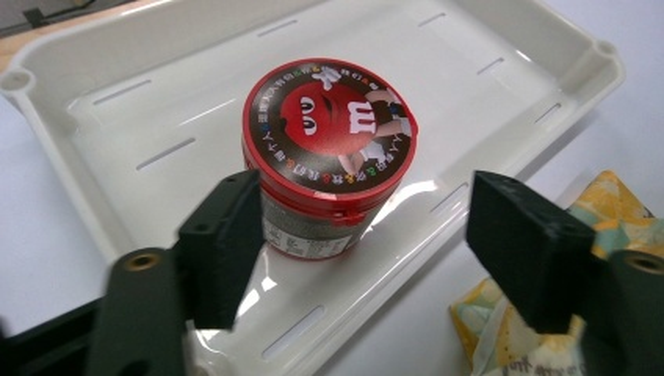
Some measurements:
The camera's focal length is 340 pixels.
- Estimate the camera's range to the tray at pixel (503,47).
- approx. 27.6 cm
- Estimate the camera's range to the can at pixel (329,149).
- approx. 11.7 cm
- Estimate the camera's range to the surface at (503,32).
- approx. 27.6 cm
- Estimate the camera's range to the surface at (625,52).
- approx. 29.9 cm
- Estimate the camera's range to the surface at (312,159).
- approx. 11.5 cm
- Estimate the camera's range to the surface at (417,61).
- approx. 25.7 cm
